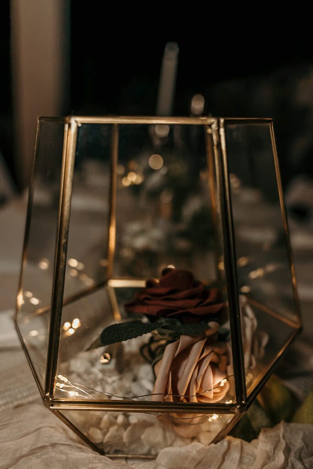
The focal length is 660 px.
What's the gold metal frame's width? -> 15.6 cm
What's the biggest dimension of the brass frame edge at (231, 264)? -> 16.2 cm
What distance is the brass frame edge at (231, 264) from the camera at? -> 37.7 cm
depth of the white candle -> 74.4 cm
